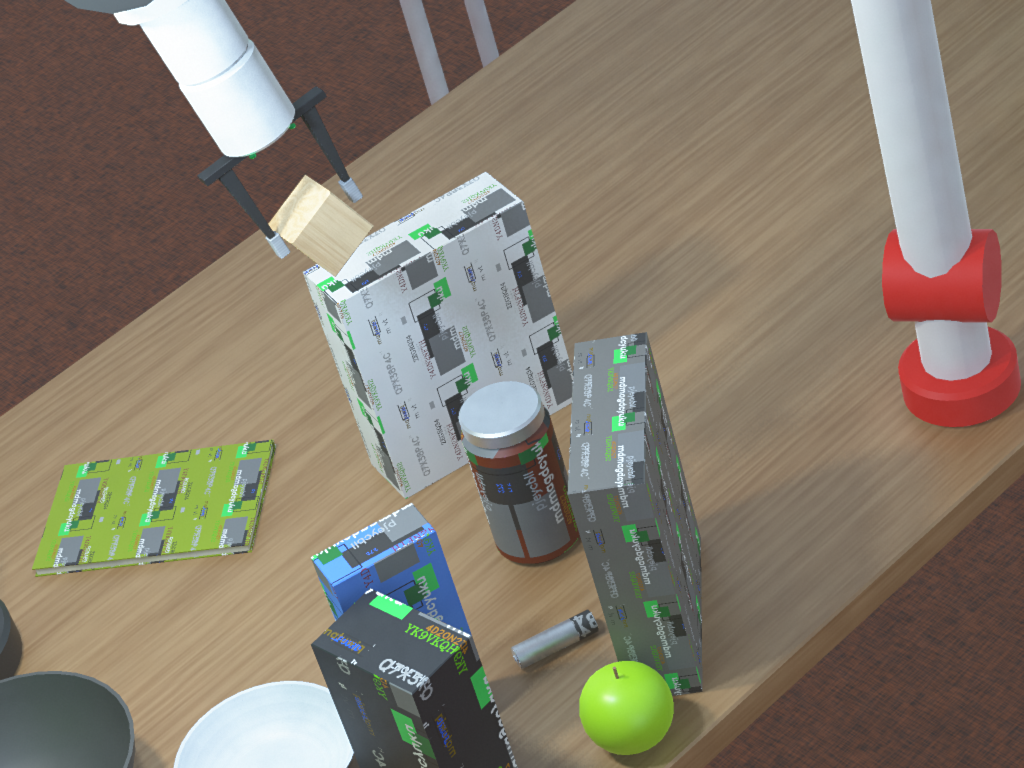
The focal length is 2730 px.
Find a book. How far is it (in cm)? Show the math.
Position in the image: (156, 508)
Endpoints: (47, 522), (264, 495)
Size in pixels = sqrt((264 - 47)**2 + (522 - 495)**2) = 219 px
True size ~ 18.9 cm
Distance = focal length * true size / size in pixels = 2730 * 18.9 / 219 = 235.6 cm
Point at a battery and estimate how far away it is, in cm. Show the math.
Position in the image: (554, 639)
Endpoints: (514, 659), (594, 619)
Size in pixels = sqrt((594 - 514)**2 + (659 - 619)**2) = 89 px
True size ~ 6.7 cm
Distance = focal length * true size / size in pixels = 2730 * 6.7 / 89 = 205.5 cm
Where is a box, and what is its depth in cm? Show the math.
Position in the image: (440, 326)
Endpoints: (345, 390), (545, 281)
Size in pixels = sqrt((545 - 345)**2 + (390 - 281)**2) = 228 px
True size ~ 18.2 cm
Distance = focal length * true size / size in pixels = 2730 * 18.2 / 228 = 217.9 cm
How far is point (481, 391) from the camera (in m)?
2.068
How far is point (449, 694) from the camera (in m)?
1.814
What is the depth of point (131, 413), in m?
2.381
